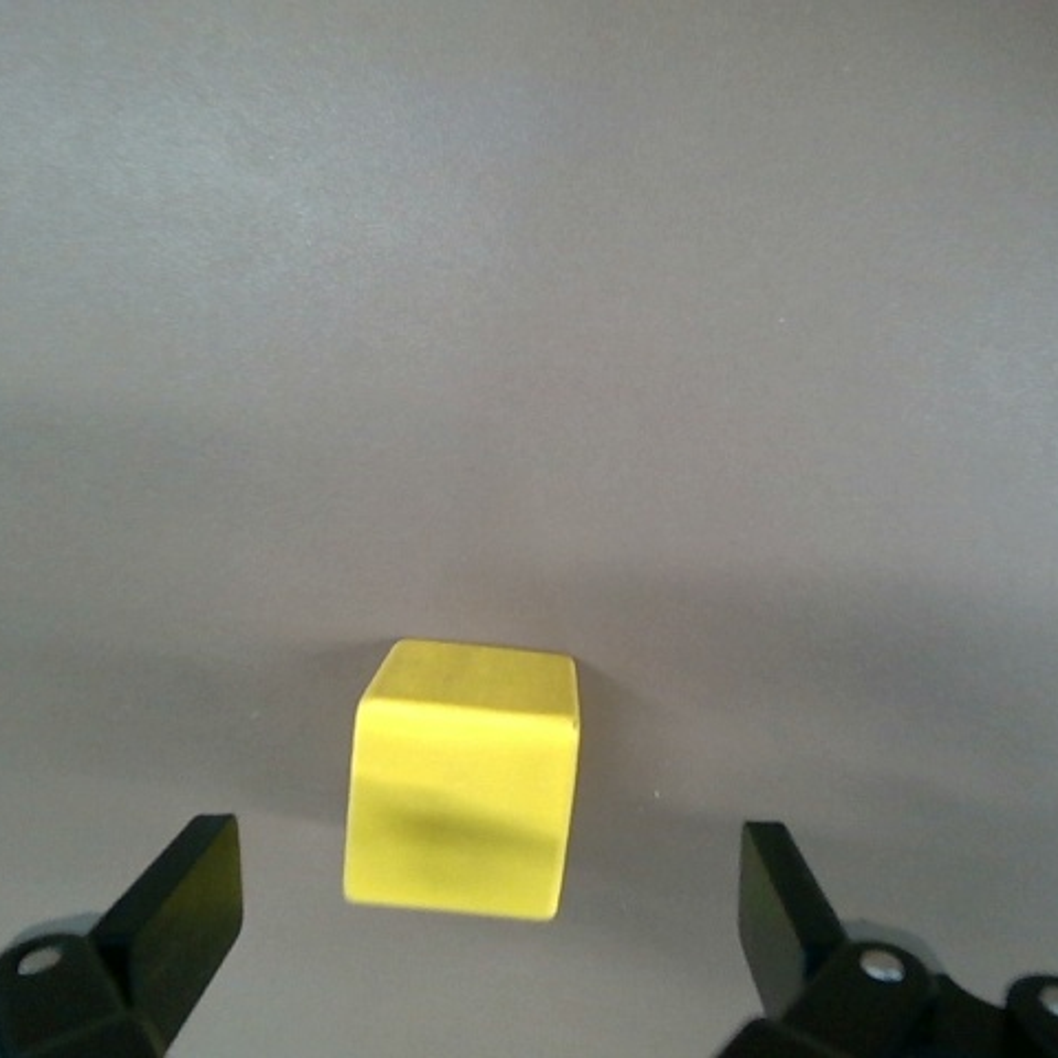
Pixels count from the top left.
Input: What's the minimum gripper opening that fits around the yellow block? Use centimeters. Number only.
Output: 4.8
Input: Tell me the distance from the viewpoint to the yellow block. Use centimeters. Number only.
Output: 18.4
